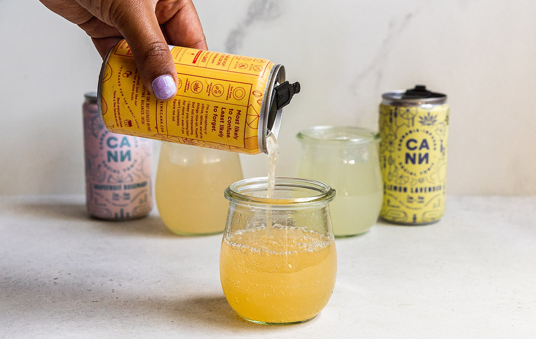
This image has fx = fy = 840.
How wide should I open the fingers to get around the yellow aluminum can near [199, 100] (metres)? 0.06 metres
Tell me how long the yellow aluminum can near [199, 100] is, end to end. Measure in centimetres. 11 centimetres
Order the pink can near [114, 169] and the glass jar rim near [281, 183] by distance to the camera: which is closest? The glass jar rim
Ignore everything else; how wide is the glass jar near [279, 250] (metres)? 0.07 metres
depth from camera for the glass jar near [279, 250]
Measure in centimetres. 51 centimetres
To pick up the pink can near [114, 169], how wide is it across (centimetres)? 6 centimetres
